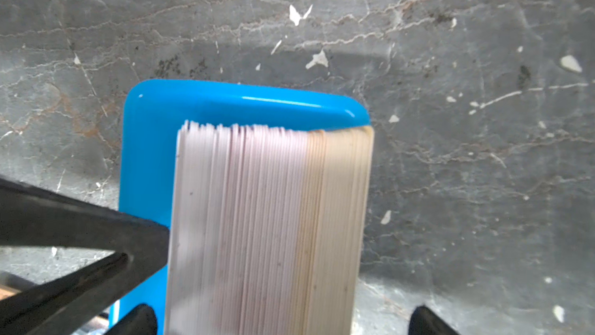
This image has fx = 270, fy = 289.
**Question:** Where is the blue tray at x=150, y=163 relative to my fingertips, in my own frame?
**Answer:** Left by 0.056 m, then up by 0.041 m, then forward by 0.034 m.

